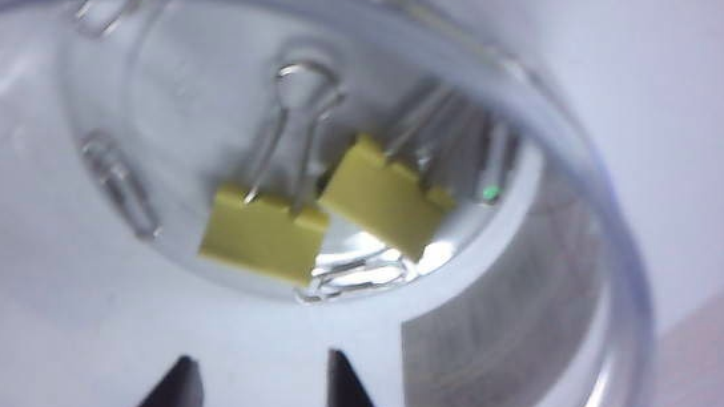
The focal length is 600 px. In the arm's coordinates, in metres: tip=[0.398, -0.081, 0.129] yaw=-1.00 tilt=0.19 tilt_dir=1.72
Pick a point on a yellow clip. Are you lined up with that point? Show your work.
Yellow clip: pixel (373, 190)
Spot straight below the gripper: (312, 236)
Offset right in the image ~ 0.013 m
Offset up in the image ~ 0.012 m
Image right, in the arm's axes = (cos(yaw), sin(yaw)) = (cos(-1.00), sin(-1.00)) = (0.540, -0.841)
Image up, in the arm's axes = (-sin(yaw), cos(yaw)) = (0.841, 0.540)
Move = offset right * image right + offset up * image up = 0.013 * (0.540, -0.841) + 0.012 * (0.841, 0.540) = (0.017, -0.004) m
Goal = tip + move = (0.398, -0.081) + (0.017, -0.004) = (0.415, -0.085) m
Distance to move = sqrt(0.017**2 + (-0.004)**2) = 0.017 m
Lined up (within 0.02 m)? 0.017 < 0.02, so yes
